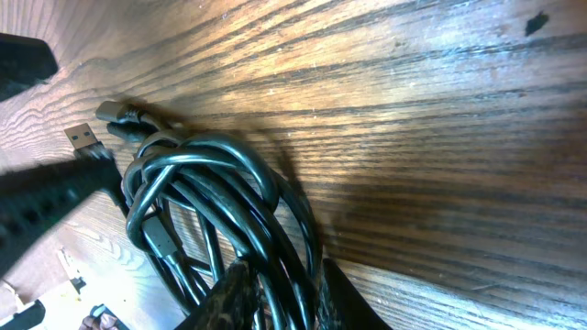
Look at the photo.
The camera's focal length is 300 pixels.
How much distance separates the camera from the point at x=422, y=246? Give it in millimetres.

Approximately 80 mm

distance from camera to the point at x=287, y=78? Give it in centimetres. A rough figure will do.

Approximately 8 cm

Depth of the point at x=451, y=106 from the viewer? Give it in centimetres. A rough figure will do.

Approximately 6 cm

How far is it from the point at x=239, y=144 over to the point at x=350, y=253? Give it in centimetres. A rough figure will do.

Approximately 5 cm

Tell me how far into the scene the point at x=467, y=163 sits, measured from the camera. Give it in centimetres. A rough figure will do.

Approximately 6 cm

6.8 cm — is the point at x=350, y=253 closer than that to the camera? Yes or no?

No

